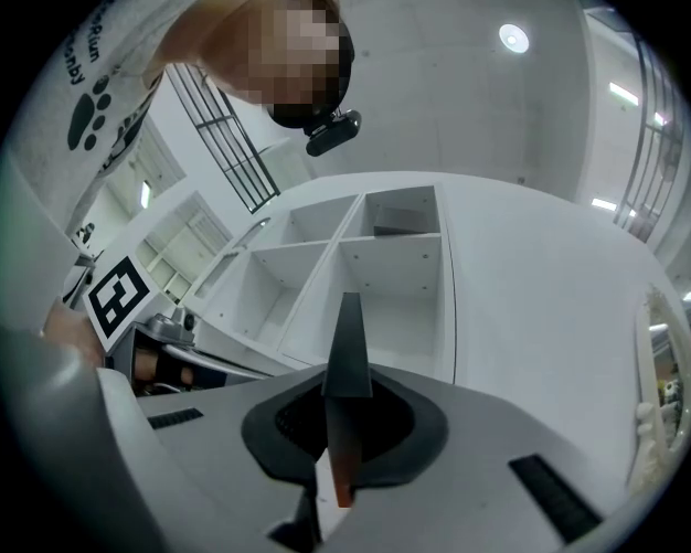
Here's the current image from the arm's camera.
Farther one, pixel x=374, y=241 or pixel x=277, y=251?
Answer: Pixel x=277, y=251 is deeper.
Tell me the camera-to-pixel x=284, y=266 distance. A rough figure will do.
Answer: Looks like 639 mm.
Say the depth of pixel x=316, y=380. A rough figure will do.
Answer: Depth: 79 mm.
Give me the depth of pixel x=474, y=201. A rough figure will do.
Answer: It's 822 mm away.
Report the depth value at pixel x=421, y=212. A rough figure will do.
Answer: Pixel x=421, y=212 sits about 409 mm away.
